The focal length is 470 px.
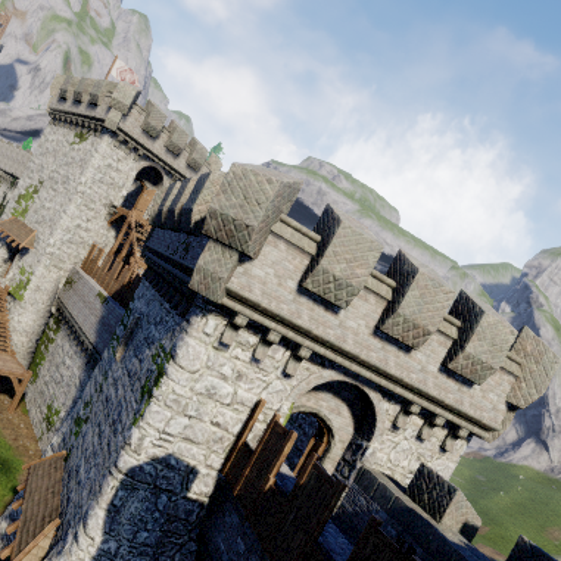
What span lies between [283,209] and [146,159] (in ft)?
89.3

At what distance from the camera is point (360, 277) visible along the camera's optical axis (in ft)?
39.1

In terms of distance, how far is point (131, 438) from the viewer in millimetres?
11472

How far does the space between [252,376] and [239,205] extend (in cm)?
446

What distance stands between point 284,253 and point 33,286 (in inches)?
1059

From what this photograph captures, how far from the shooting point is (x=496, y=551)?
5996 cm

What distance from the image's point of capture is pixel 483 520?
6820 centimetres

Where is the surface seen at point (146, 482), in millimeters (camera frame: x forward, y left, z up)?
(11498, 3449, -5164)

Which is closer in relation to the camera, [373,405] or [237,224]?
[237,224]

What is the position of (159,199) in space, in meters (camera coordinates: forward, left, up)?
(20.25, 5.37, 3.56)

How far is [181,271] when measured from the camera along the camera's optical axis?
13.3 m

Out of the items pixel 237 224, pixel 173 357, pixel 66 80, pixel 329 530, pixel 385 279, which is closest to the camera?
pixel 329 530

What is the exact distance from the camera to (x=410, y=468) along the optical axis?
14796mm

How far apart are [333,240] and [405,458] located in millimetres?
7439

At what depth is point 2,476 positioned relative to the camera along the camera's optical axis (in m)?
22.2

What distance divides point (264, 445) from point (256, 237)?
194 inches

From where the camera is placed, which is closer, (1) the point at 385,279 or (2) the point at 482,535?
(1) the point at 385,279

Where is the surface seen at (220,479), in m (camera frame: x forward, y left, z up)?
(12.32, 1.66, -5.32)

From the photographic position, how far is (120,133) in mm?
32547

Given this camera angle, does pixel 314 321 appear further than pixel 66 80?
No

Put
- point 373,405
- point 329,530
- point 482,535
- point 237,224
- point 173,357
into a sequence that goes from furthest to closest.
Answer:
point 482,535 > point 373,405 > point 173,357 > point 237,224 > point 329,530

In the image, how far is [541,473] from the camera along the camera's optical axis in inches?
3387

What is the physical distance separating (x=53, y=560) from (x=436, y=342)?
1191 centimetres
